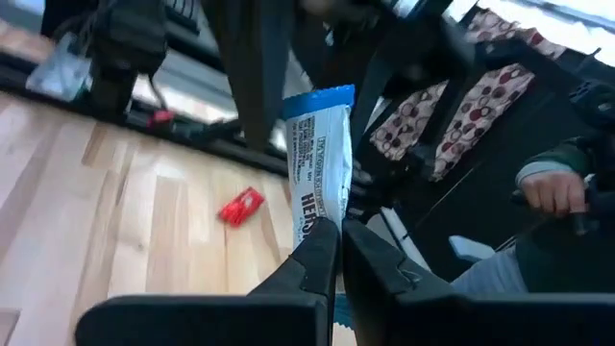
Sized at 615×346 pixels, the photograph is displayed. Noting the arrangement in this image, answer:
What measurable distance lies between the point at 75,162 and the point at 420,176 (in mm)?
635

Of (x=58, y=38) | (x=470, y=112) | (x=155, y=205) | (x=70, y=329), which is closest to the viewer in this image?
(x=70, y=329)

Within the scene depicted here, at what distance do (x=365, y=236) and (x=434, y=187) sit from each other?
101.32 inches

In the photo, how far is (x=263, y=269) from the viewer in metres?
0.42

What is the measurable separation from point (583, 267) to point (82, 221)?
0.79 meters

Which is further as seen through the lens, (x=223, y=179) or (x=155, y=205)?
(x=223, y=179)

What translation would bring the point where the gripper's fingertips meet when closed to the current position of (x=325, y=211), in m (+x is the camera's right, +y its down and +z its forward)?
(-0.005, -0.007, -0.003)

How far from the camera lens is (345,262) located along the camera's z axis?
9.2 centimetres

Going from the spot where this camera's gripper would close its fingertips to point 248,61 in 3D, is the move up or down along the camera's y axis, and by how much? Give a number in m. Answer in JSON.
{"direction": "up", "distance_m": 0.059}

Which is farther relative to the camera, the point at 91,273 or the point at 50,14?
the point at 50,14

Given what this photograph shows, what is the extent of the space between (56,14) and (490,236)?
92.01 inches

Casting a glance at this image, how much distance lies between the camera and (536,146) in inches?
76.87

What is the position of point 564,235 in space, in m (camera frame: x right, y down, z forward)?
(0.488, 0.115, 0.590)

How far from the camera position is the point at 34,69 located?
42.6 centimetres

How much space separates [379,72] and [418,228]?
99.57 inches

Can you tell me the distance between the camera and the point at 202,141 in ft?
1.72

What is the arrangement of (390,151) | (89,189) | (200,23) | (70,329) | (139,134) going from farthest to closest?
(390,151) > (200,23) > (139,134) > (89,189) > (70,329)

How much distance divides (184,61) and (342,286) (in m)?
0.78

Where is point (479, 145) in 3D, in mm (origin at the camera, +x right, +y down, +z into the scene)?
(1228, -223, 2253)

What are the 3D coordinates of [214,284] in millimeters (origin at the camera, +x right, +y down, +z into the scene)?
(-110, 126, 358)

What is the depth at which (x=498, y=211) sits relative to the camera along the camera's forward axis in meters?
2.05

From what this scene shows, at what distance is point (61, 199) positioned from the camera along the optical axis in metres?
0.33

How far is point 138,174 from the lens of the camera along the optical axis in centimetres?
41.4

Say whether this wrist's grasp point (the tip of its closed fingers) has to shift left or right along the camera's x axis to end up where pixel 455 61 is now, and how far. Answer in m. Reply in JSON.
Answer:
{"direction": "right", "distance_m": 0.068}

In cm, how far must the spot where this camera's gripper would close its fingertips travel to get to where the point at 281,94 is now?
5.3

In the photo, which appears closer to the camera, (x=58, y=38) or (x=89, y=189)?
(x=89, y=189)

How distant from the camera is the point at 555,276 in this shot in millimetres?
596
